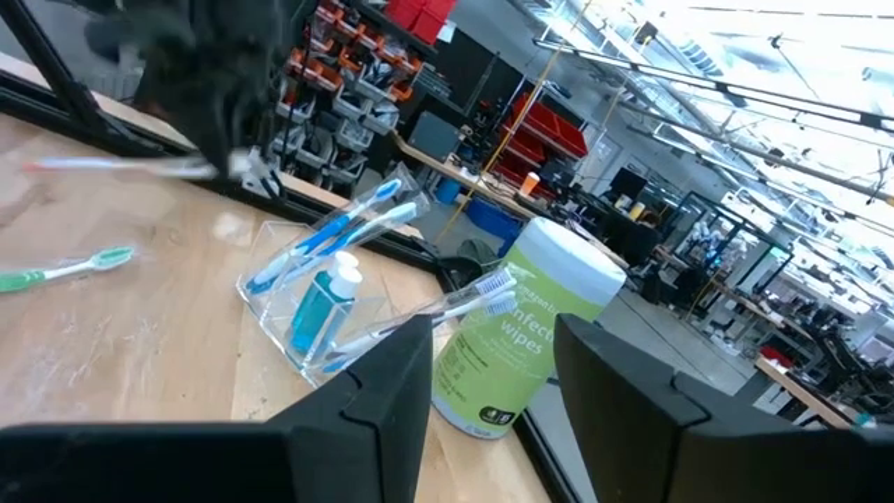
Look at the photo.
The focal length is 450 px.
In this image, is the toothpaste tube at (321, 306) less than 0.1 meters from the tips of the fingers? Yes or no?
No
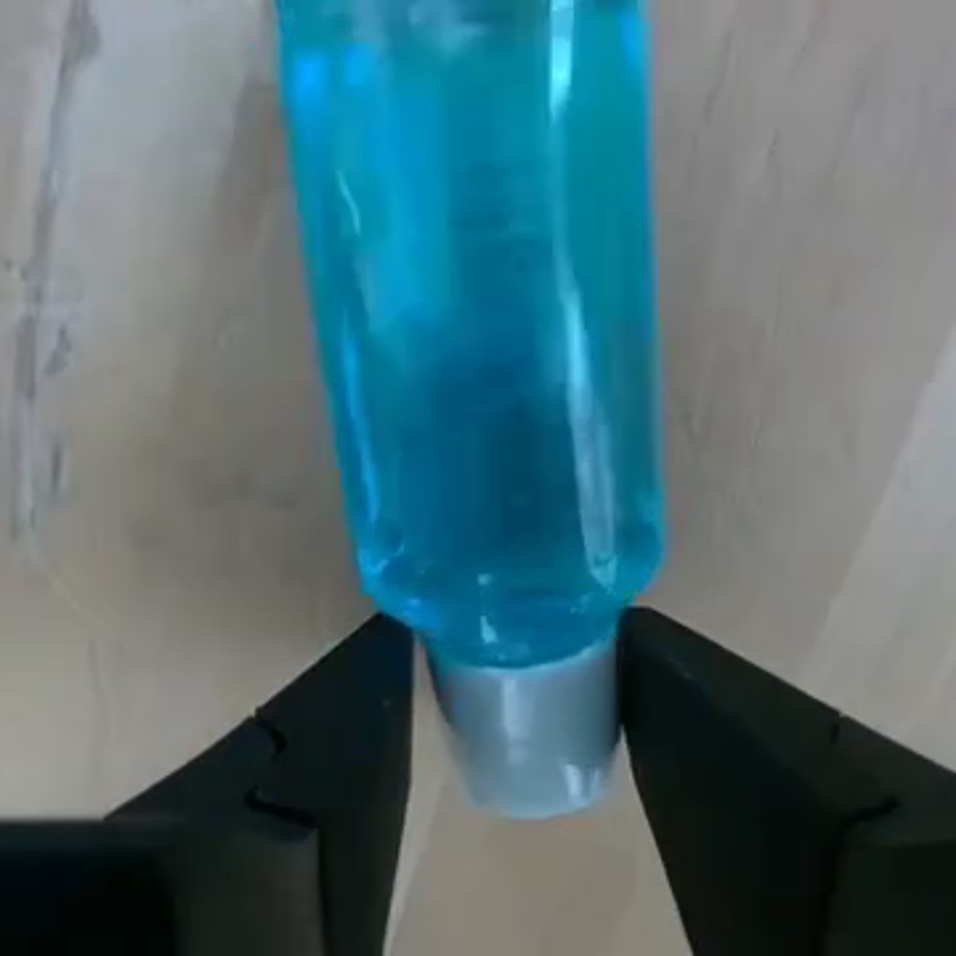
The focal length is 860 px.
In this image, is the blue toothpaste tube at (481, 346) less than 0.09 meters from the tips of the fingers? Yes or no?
Yes
